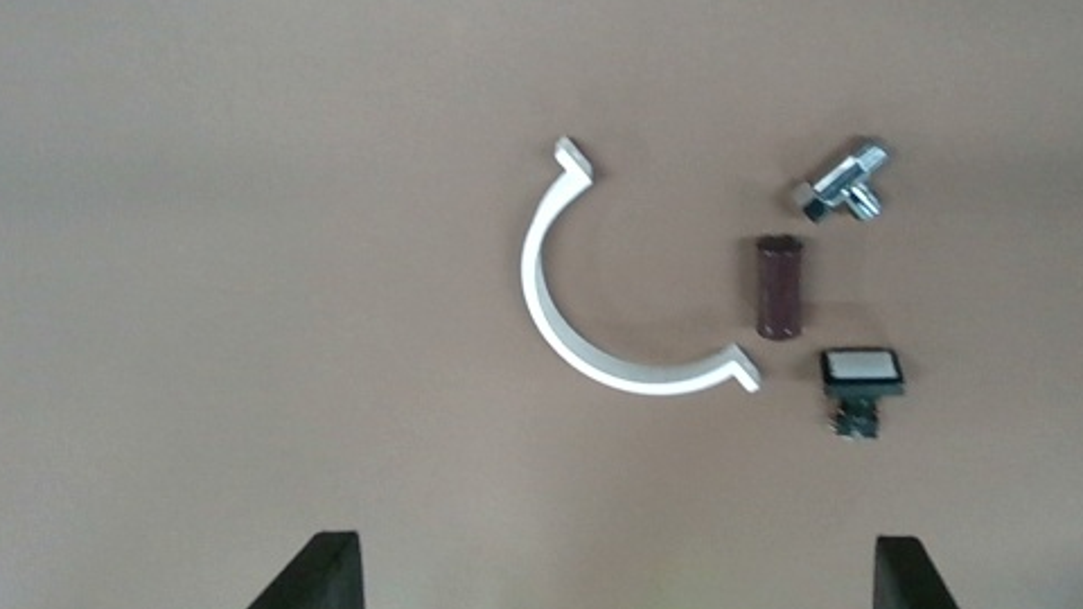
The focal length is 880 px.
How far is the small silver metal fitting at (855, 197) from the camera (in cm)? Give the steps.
Actual size ≈ 3.8 cm
Edges: (835, 168), (870, 218)
Size in pixels = √((870 - 835)² + (218 - 168)²) = 61 px
Distance from the camera = focal length · actual size / size in pixels = 880 · 3.8 / 61 = 54.8 cm
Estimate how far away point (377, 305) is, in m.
0.580
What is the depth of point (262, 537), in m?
0.660
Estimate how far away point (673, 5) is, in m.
0.498
